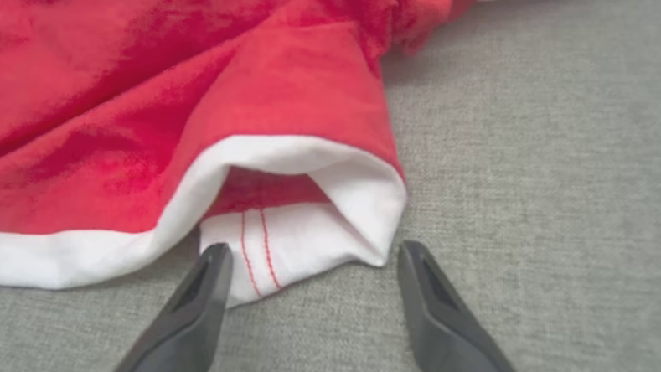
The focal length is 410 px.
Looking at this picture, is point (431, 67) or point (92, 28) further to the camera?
point (431, 67)

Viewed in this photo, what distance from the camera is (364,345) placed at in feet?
0.304

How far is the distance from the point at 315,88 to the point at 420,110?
4.9cm

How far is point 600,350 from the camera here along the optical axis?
0.272 feet

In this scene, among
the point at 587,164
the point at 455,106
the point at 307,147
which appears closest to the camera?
the point at 307,147

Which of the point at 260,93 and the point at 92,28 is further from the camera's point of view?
the point at 92,28

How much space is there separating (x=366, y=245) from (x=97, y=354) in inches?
3.07

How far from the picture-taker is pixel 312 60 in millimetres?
110

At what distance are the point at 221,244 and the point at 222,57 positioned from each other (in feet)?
0.178

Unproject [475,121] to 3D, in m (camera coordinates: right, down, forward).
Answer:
(0.045, -0.020, 0.131)

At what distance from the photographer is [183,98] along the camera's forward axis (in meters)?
0.121

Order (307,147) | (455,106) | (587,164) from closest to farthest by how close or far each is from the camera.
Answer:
1. (307,147)
2. (587,164)
3. (455,106)

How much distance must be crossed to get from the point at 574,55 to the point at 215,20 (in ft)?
0.384

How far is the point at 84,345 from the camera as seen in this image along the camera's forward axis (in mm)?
107

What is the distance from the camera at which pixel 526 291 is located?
0.307ft

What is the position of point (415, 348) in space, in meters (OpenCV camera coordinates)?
(0.017, 0.033, 0.082)

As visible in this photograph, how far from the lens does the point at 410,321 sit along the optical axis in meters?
0.087

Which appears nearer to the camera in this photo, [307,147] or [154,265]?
[307,147]

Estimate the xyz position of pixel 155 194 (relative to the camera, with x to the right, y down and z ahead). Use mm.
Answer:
(-52, 2, 120)

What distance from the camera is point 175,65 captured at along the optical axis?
0.125 m

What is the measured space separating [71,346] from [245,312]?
5.2 centimetres

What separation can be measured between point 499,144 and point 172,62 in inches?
3.99

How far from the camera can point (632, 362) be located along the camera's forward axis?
3.17 inches
